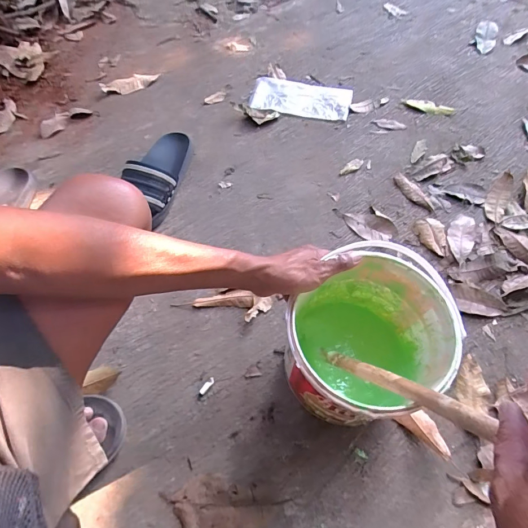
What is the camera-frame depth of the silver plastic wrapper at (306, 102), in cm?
87.0
